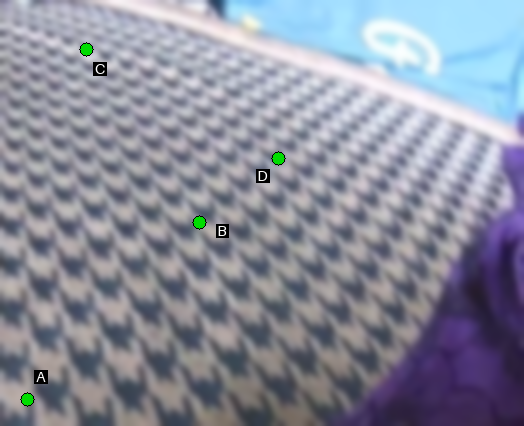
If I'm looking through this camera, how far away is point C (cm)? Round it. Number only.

50

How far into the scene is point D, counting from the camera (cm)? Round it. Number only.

40

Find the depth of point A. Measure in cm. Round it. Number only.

21

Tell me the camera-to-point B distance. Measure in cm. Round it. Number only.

33

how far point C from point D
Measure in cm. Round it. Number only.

22

